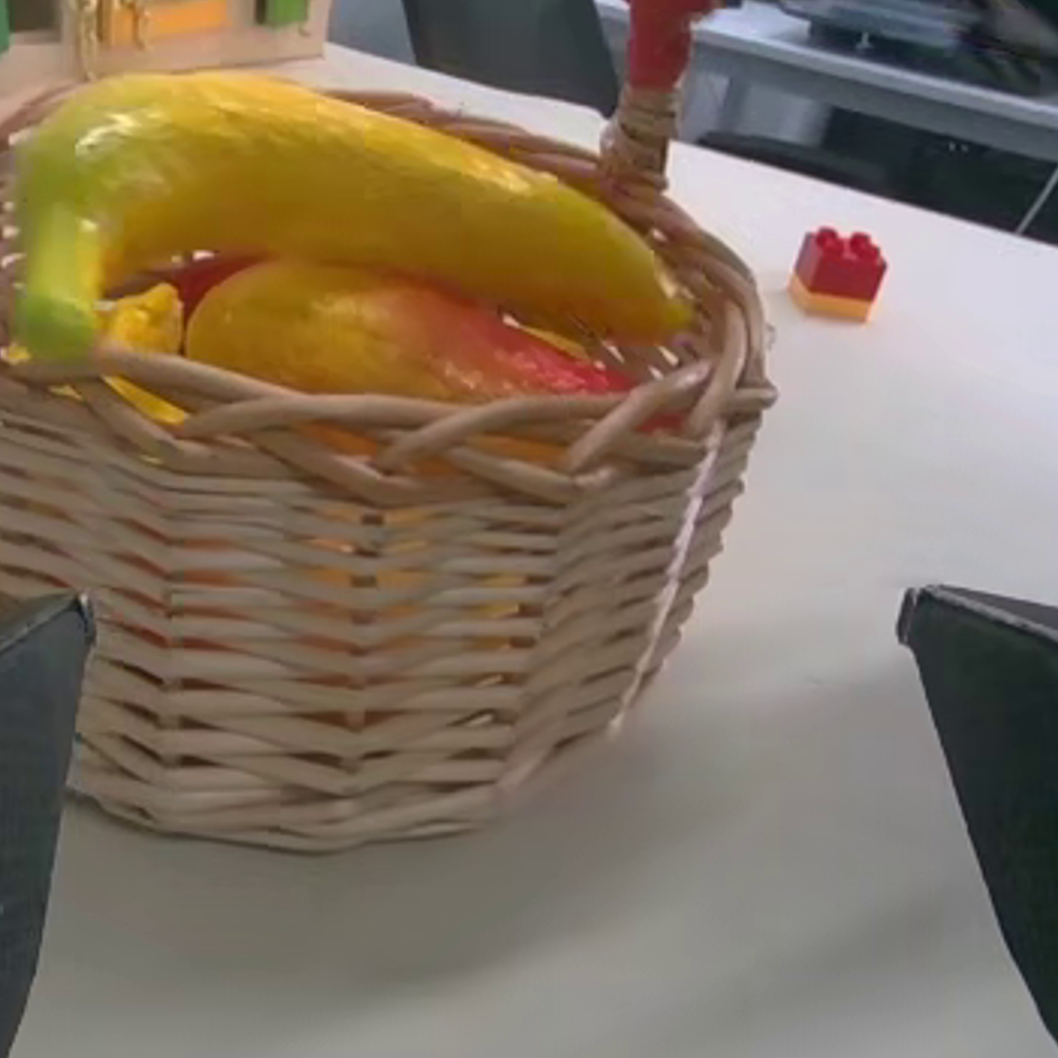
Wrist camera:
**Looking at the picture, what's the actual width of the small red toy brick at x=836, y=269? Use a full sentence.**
The small red toy brick at x=836, y=269 measures 4.1 cm across.

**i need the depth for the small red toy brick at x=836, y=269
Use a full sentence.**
The estimated depth of the small red toy brick at x=836, y=269 from the camera is 55.4 cm.

